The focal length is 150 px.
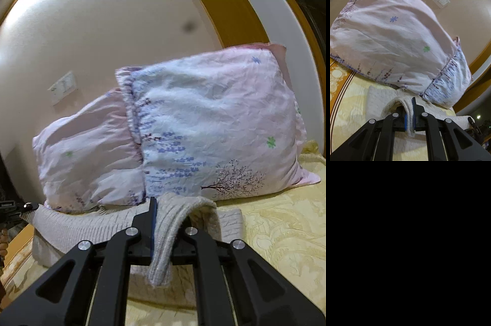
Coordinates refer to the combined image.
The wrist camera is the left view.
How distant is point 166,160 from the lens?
1.102 ft

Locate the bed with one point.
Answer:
(287, 225)

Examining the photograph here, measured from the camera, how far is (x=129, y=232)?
0.258ft

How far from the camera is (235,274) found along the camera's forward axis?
54 millimetres

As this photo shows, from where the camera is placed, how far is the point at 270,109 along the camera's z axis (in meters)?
0.25

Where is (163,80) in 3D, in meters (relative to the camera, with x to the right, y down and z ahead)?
(0.002, -0.200, 0.338)

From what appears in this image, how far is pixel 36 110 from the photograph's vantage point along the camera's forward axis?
0.54m

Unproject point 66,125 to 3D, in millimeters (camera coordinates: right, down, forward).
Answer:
(-289, -114, 388)

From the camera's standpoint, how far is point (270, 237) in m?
0.20

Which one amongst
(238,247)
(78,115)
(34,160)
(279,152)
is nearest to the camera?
(238,247)

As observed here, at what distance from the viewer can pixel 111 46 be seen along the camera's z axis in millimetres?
407

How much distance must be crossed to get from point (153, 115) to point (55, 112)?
491 millimetres

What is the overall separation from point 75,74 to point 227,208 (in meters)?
0.67

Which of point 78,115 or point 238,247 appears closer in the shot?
point 238,247

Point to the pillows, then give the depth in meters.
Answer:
(212, 125), 0.289 meters

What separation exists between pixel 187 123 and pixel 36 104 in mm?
741

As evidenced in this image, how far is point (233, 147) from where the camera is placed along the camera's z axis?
277 millimetres

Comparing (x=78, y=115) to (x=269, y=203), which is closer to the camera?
(x=269, y=203)

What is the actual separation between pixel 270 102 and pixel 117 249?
0.35 metres
